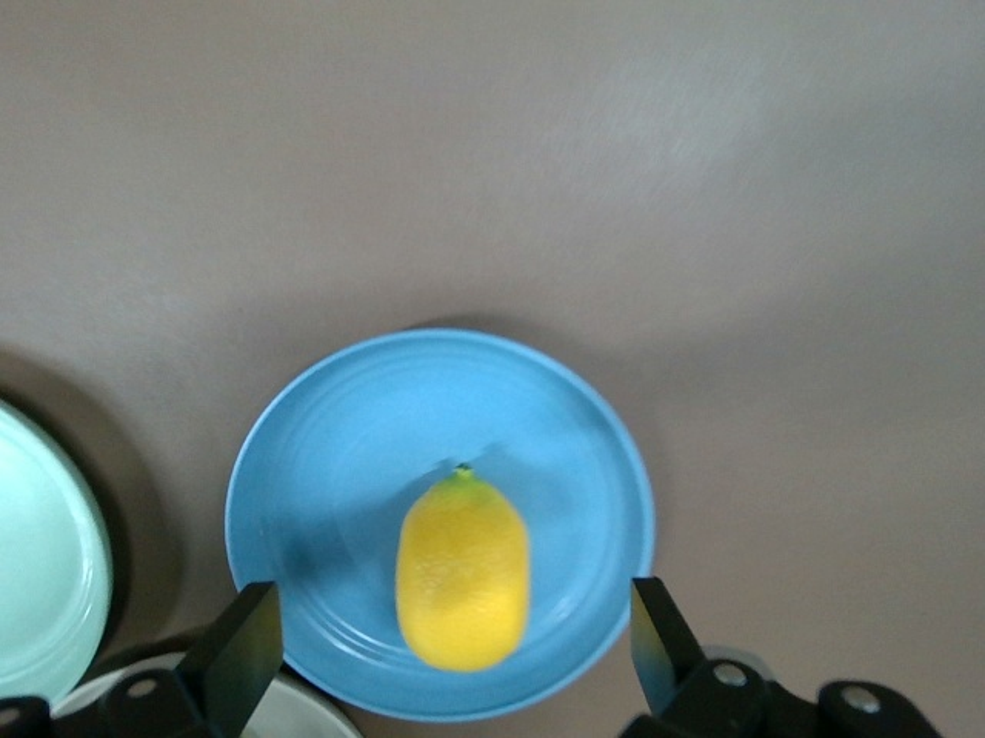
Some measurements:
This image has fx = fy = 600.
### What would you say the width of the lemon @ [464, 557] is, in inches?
2.1

